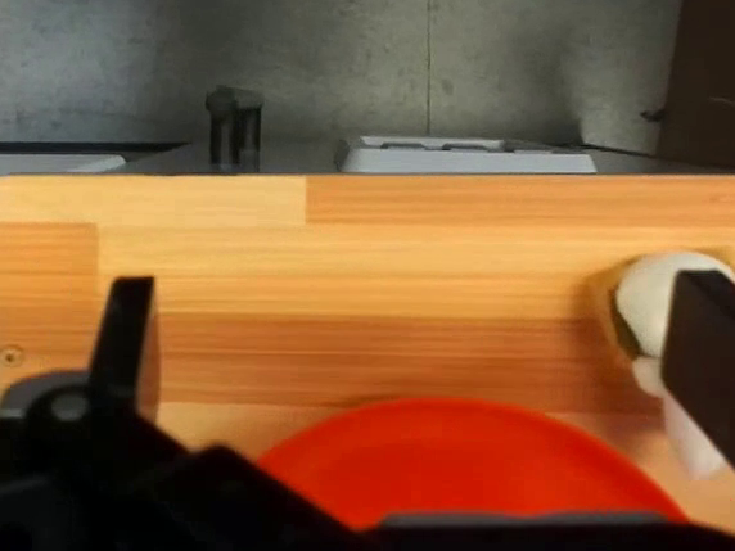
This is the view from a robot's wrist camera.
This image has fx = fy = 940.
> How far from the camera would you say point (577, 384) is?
32.4 centimetres
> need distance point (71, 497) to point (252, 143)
83.5 centimetres
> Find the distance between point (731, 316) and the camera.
15.0 centimetres
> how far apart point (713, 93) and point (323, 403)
63.8 centimetres
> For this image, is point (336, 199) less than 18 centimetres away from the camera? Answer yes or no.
no
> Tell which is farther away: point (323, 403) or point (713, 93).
point (713, 93)
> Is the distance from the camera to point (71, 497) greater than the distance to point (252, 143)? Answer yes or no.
no
